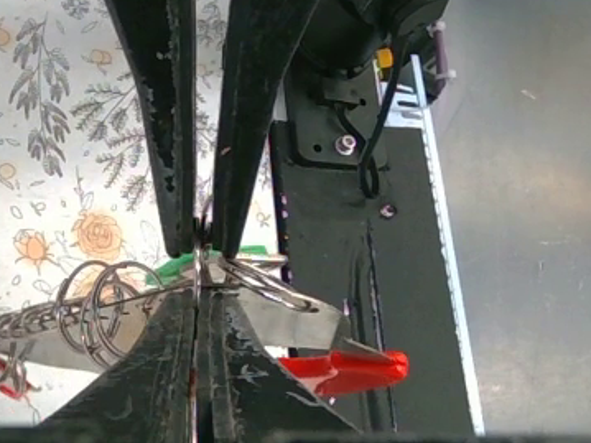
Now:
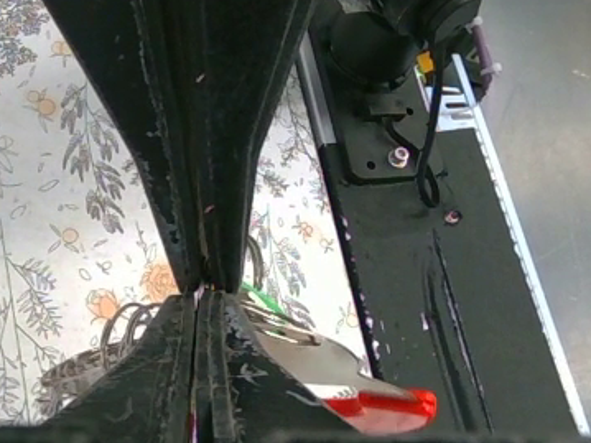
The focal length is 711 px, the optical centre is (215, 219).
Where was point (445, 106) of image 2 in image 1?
[397, 103]
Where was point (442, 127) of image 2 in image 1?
[391, 123]
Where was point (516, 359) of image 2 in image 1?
[426, 356]
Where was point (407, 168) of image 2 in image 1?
[352, 157]
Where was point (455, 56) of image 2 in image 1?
[413, 57]
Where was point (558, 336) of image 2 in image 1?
[470, 340]
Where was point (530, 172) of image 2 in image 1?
[467, 179]
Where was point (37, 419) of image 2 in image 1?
out of view
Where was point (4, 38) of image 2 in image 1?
out of view
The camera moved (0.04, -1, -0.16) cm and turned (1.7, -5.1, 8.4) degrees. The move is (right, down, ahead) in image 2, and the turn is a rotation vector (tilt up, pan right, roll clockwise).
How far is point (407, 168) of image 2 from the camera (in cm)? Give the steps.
Same point in image 1: (352, 157)
Lens distortion: small
With the camera's turn undone = (352, 157) rotated by (-1.7, 5.1, -8.4) degrees = (409, 153)
Parallax in y = 153 − 168 = -15 px
Pixels from centre = 153 − 219 = -66 px
Depth = (focal length × move down − pixels from centre × move ahead) ÷ parallax = (711 × (-1) − (-66) × (-0.16)) ÷ (-15) = (-711 − 10.56) ÷ (-15) = -721.56 ÷ (-15) = 48.1 cm
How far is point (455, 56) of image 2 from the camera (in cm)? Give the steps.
Same point in image 1: (413, 57)
Lens distortion: small
With the camera's turn undone = (413, 57) rotated by (-1.7, 5.1, -8.4) degrees = (456, 42)
Parallax in y = 42 − 56 = -14 px
Pixels from centre = 42 − 219 = -177 px
Depth = (focal length × move down − pixels from centre × move ahead) ÷ parallax = (711 × (-1) − (-177) × (-0.16)) ÷ (-14) = (-711 − 28.32) ÷ (-14) = -739.32 ÷ (-14) = 52.8 cm
